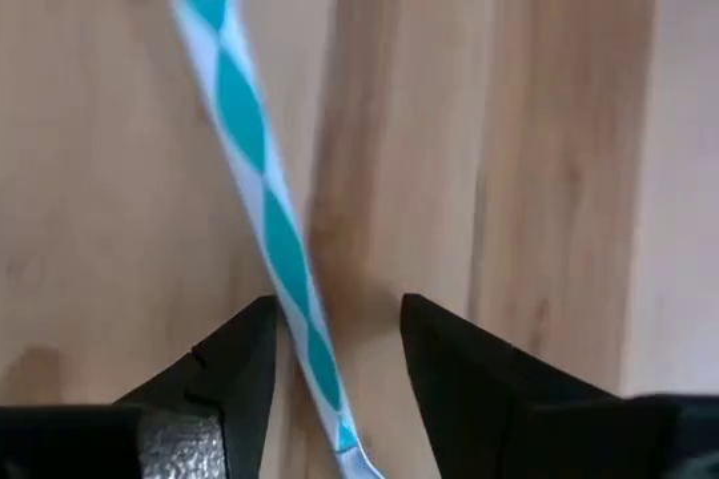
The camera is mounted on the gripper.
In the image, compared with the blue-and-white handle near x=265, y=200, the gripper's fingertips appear lower.
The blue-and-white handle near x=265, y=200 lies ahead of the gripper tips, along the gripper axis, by 11 millimetres.
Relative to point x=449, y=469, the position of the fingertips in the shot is higher.
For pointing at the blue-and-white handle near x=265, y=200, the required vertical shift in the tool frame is up.
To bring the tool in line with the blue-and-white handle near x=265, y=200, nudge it left.
